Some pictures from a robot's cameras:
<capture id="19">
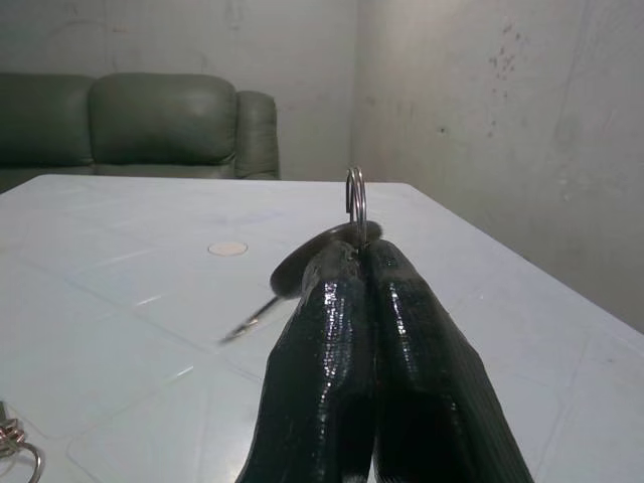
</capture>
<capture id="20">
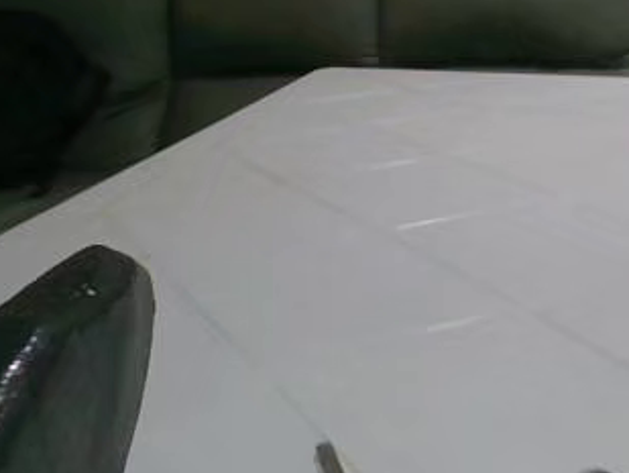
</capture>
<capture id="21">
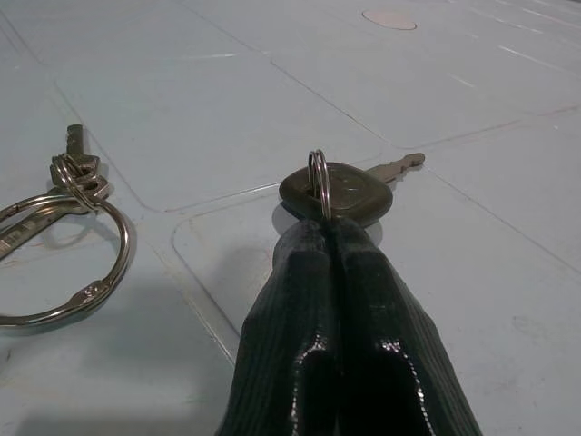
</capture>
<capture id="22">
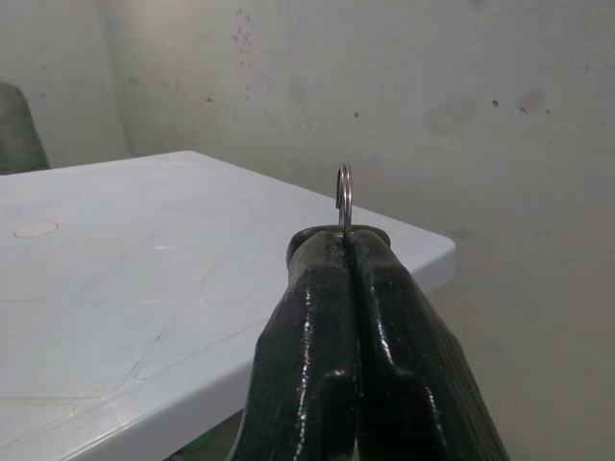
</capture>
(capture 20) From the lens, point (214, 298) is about 387 mm away.
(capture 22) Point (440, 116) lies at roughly 569 mm from the camera.
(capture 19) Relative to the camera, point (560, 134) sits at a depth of 641 mm.
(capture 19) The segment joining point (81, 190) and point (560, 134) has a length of 887 mm.
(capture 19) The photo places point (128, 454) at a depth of 239 mm.
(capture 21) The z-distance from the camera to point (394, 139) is 177 mm.
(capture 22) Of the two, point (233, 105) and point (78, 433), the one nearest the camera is point (78, 433).
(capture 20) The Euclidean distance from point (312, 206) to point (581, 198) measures 160 mm.
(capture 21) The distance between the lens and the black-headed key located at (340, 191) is 130 mm.
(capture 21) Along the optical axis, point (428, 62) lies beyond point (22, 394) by 178 mm.
